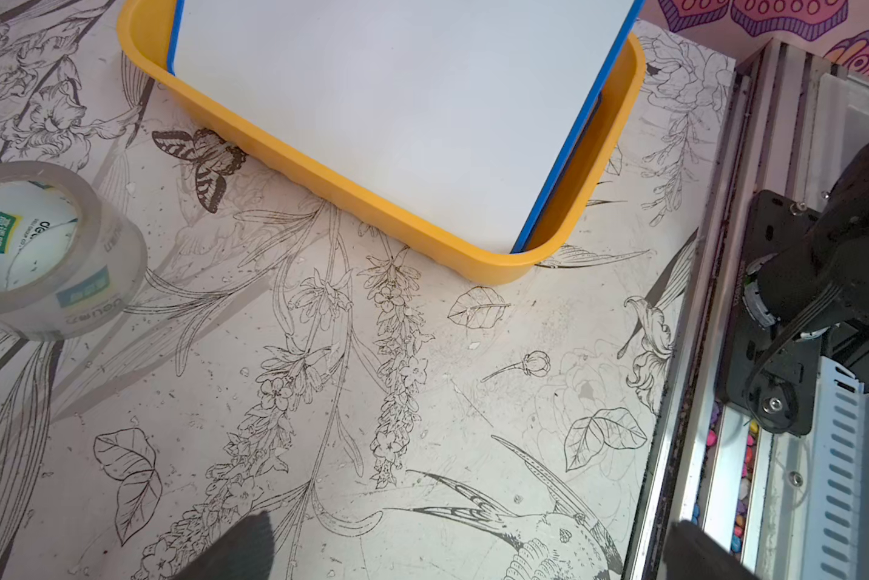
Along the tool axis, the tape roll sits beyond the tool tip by 21.6 centimeters.
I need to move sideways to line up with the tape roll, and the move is 31.9 centimeters to the left.
